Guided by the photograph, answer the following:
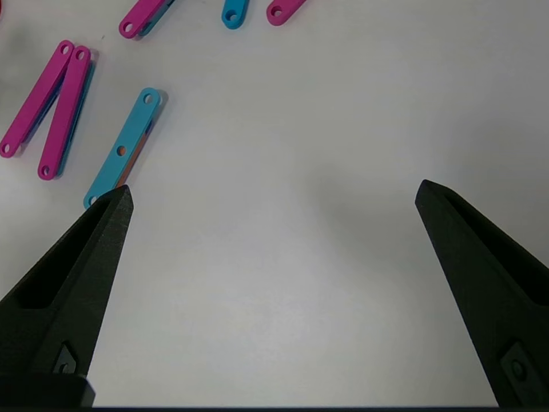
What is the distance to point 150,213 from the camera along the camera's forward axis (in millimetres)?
308

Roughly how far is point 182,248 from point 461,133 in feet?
0.726

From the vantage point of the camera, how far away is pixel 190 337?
28.6 cm

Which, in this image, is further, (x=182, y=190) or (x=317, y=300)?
(x=182, y=190)

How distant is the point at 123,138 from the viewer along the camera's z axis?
0.310 meters

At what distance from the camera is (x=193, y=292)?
0.953 feet

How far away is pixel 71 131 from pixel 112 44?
90 mm

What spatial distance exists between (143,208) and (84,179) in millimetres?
69

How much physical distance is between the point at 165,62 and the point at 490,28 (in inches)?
9.89

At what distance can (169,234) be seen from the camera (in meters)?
0.302

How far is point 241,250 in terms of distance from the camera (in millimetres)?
286

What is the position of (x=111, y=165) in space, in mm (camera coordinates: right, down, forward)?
(-140, -35, 311)

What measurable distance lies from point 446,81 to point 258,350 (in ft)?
0.768

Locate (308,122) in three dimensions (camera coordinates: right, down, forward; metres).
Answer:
(0.025, -0.063, 0.288)

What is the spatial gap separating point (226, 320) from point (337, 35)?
9.25 inches

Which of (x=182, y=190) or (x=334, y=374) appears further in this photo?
(x=182, y=190)

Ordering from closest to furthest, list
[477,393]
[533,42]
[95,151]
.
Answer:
[477,393]
[533,42]
[95,151]

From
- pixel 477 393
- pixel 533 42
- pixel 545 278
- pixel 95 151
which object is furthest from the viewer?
pixel 95 151

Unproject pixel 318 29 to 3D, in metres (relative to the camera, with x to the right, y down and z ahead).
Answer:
(0.034, -0.138, 0.296)

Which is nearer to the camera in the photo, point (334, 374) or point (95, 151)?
point (334, 374)

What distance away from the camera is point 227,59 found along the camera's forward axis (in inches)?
12.22

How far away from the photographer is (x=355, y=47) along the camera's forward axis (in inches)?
11.31

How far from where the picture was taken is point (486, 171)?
10.10 inches
